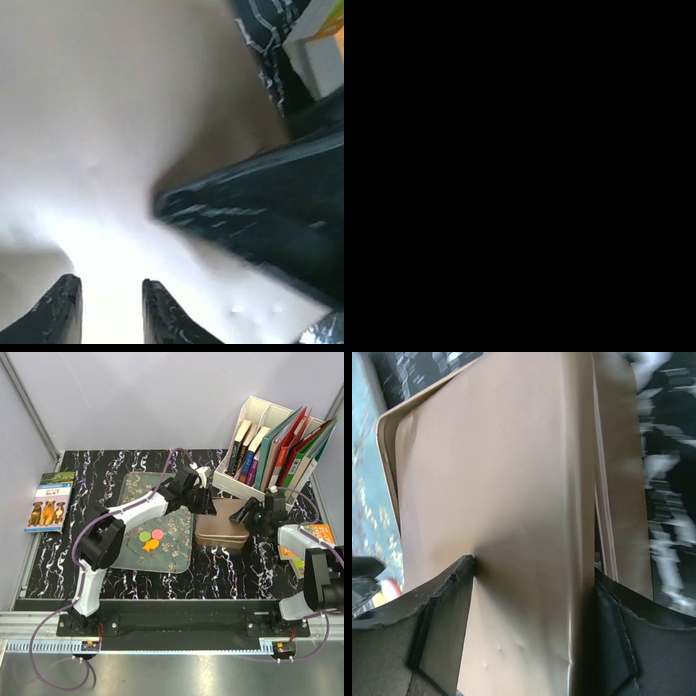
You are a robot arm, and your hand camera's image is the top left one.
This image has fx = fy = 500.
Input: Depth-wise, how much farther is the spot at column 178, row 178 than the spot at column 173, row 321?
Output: About 0.093 metres.
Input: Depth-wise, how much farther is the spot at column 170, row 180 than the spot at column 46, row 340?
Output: About 0.106 metres.
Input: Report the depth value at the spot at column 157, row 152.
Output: 0.191 metres or so.
